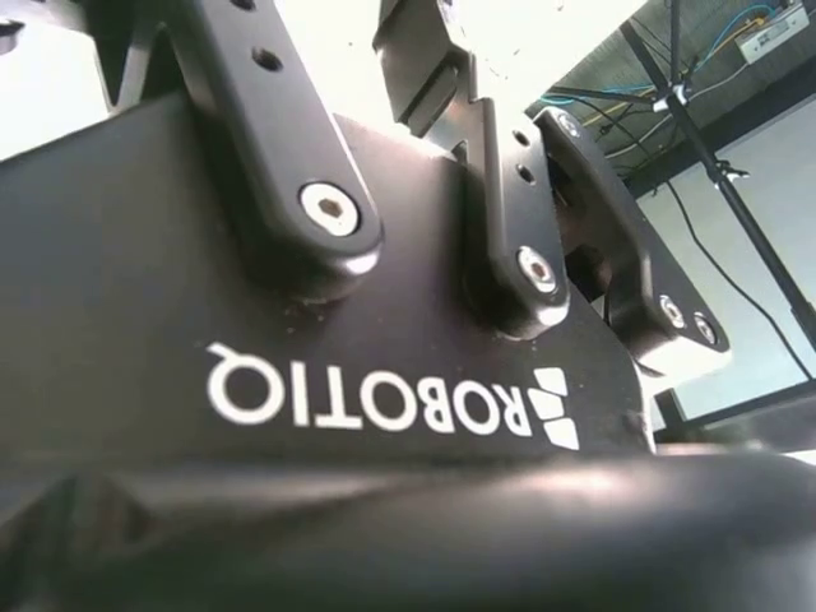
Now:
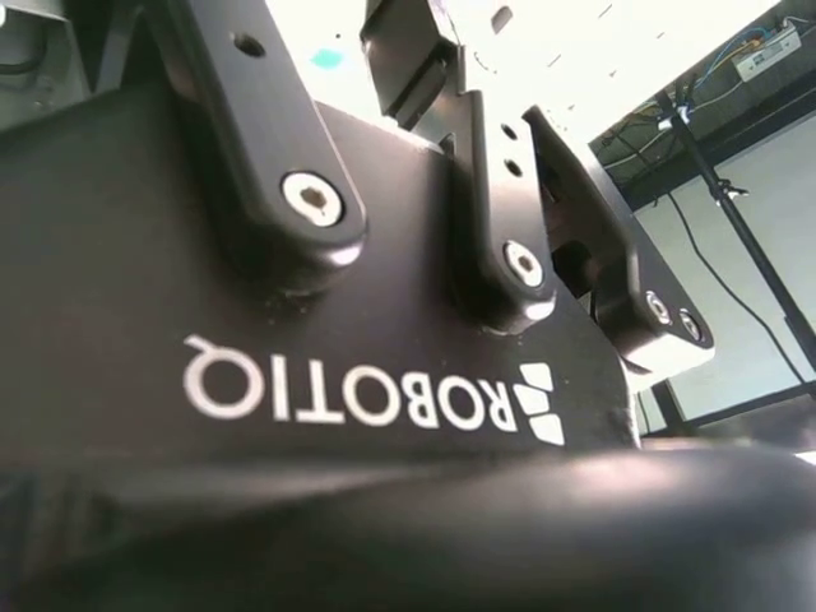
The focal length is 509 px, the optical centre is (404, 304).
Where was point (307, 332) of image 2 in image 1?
moved
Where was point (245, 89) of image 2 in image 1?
moved
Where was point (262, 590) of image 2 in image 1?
on the gripper
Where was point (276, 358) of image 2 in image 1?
moved
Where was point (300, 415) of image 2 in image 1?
moved
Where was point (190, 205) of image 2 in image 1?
moved
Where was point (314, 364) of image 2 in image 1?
moved
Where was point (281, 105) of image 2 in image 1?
moved
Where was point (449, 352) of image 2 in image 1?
moved
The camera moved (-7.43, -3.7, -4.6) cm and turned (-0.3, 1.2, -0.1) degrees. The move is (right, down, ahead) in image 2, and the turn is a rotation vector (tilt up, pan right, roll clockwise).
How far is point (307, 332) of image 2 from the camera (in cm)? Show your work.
In image 1: it moved, so can't triangulate
Estimated depth ≈ 6.7 cm
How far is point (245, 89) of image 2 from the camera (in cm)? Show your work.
In image 1: it moved, so can't triangulate
Estimated depth ≈ 7.1 cm
